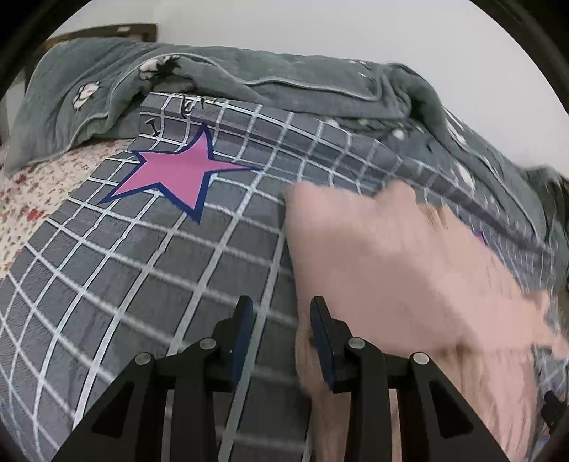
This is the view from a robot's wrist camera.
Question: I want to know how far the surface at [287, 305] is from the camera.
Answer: 140 millimetres

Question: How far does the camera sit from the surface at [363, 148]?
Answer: 268 millimetres

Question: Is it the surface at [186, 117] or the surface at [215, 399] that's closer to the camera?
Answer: the surface at [215, 399]

